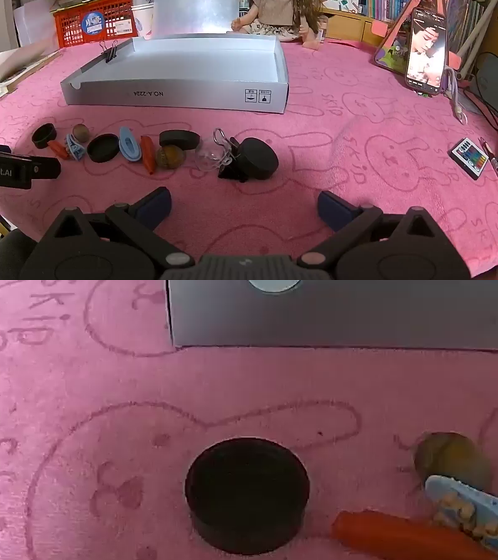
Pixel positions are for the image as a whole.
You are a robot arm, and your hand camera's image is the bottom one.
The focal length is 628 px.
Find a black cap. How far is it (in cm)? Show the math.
Location: (248, 506)
Edges: (185, 497), (309, 497)
Apparent size = 309 - 185 = 124 px
Real size ~ 3.4 cm
Depth = focal length * real size / apparent size = 628 * 3.4 / 124 = 17.2 cm
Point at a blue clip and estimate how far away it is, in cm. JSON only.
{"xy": [490, 519], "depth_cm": 16.0}
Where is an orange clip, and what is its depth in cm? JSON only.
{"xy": [406, 542], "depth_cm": 16.3}
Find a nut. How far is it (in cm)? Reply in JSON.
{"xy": [449, 459], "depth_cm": 17.6}
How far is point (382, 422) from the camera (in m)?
0.207
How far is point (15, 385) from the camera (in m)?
0.219
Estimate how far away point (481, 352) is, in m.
0.234
